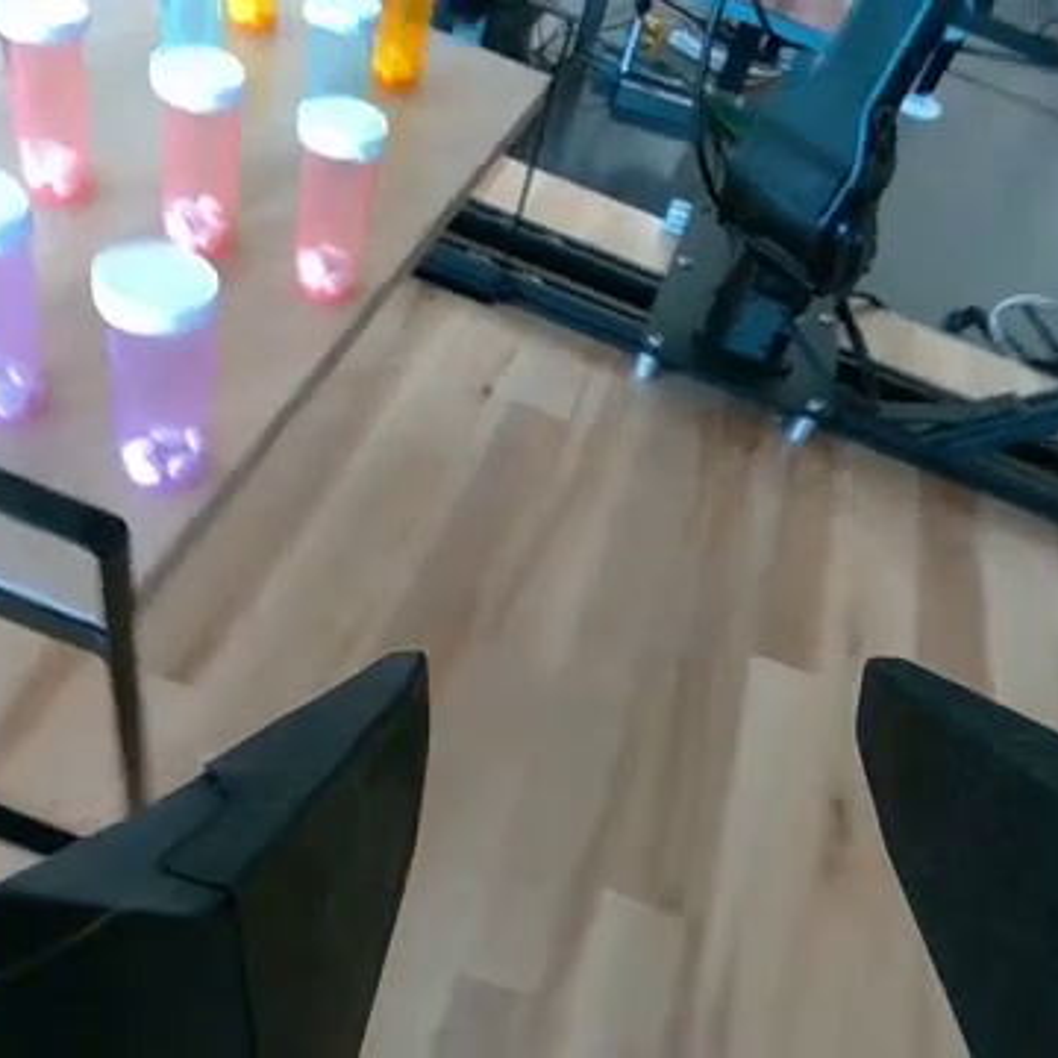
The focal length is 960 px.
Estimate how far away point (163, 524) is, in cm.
24.8
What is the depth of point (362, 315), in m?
0.332
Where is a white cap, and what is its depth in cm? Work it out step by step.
Pixel: (154, 280)
Edges: (92, 288), (218, 288)
Apparent span = 218 - 92 = 126 px
True span: about 2.7 cm
Depth = focal length * true span / apparent span = 960 * 2.7 / 126 = 20.6 cm
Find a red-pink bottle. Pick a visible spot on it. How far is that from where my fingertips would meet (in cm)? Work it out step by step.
Where the fingertips would meet: at (664, 703), depth: about 11.0 cm
Red-pink bottle: at (195, 72), depth: about 28.9 cm
Forward = object depth - fingertip depth = 28.9 - 11.0 = 17.9 cm
Right of the fingertips: about -12.7 cm
Down from the fingertips: about -16.1 cm
Total distance = sqrt(forward^2 + right^2 + down^2) = sqrt(17.9^2 + (-12.7)^2 + (-16.1)^2) = 27.2 cm
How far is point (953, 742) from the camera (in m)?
0.086
